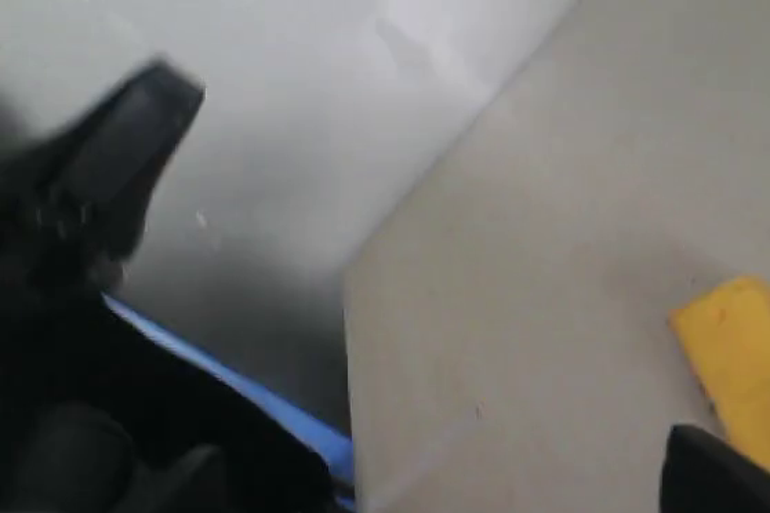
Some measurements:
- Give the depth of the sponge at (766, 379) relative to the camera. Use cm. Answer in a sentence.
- From where the picture was taken, the sponge at (766, 379) is about 21.4 centimetres away.
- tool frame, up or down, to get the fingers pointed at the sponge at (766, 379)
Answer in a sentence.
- To aim directly at the sponge at (766, 379), the end effector must shift, in its own frame, down.
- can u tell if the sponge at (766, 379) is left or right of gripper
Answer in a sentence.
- Relative to the gripper, the sponge at (766, 379) is on the right.
